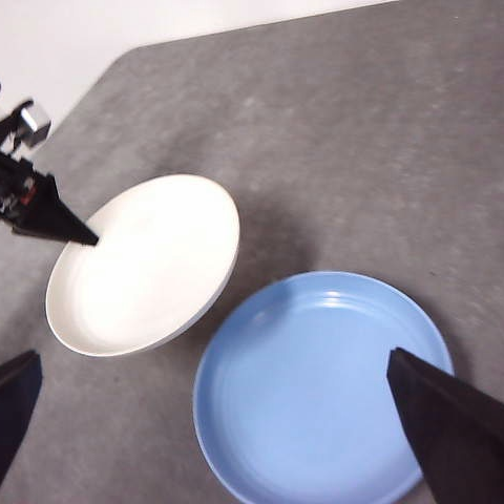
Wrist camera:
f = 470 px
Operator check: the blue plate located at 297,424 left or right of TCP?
Confirmed: right.
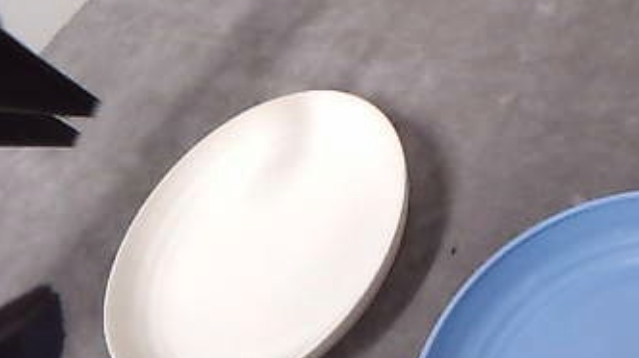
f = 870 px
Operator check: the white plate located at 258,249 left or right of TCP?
Confirmed: left.
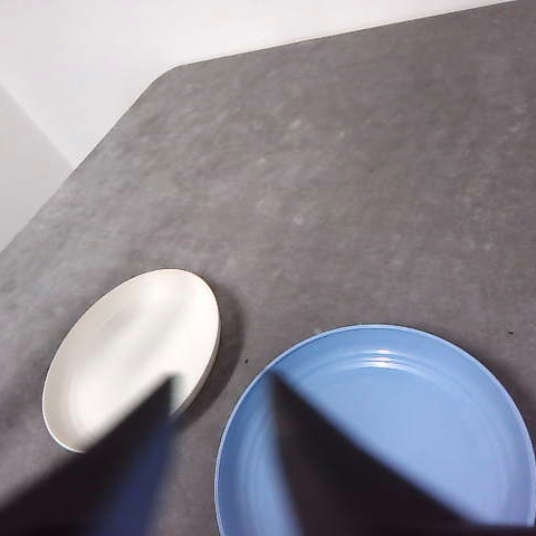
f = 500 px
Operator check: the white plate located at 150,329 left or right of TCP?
Confirmed: left.
